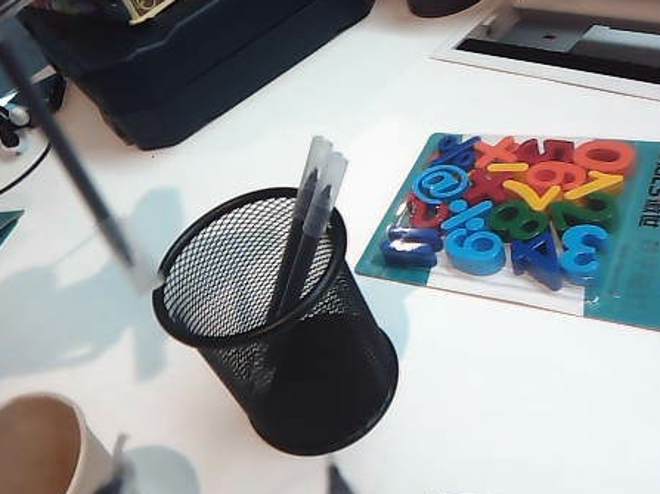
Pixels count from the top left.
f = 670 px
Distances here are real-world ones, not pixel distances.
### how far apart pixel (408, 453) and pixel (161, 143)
14.5 in

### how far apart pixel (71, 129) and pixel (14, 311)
9.9 in

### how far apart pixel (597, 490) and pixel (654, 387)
2.1 in

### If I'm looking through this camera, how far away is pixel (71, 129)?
26.4 in

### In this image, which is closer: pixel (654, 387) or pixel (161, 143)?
pixel (654, 387)

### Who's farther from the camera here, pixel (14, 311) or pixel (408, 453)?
pixel (14, 311)

